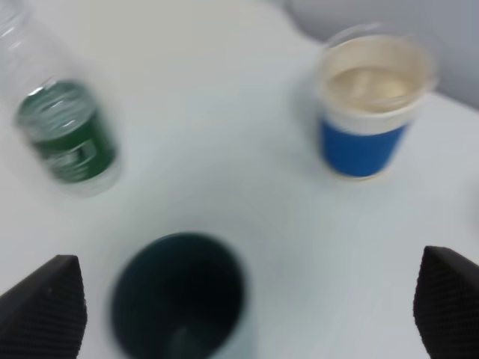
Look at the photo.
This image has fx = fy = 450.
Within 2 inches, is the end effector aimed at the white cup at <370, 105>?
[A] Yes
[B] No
[B]
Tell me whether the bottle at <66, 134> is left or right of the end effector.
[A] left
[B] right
[A]
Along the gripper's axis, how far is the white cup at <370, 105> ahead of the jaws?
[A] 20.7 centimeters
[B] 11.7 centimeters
[A]
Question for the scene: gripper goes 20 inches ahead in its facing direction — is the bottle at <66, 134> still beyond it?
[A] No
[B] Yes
[A]
